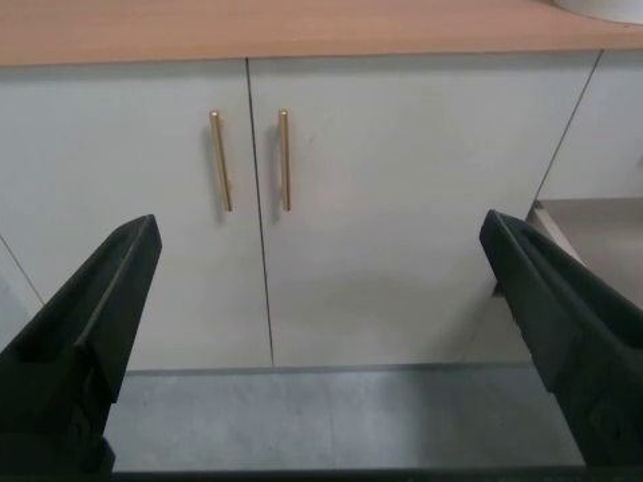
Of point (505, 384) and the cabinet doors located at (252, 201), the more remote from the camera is point (505, 384).
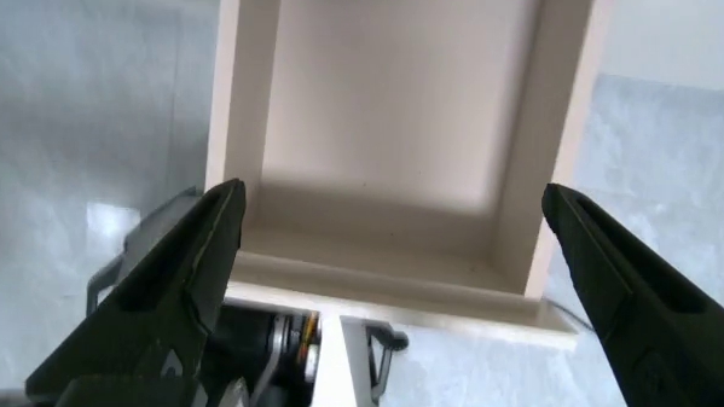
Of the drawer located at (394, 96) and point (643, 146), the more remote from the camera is point (643, 146).
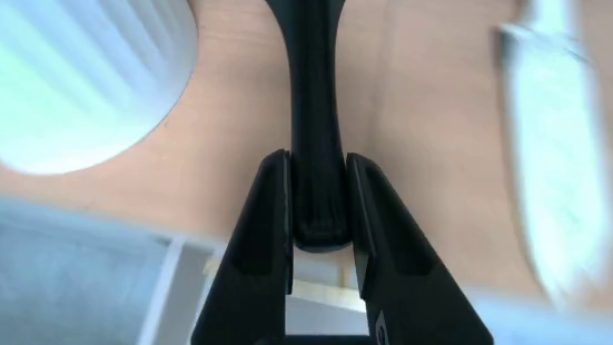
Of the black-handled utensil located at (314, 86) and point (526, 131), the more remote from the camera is point (526, 131).
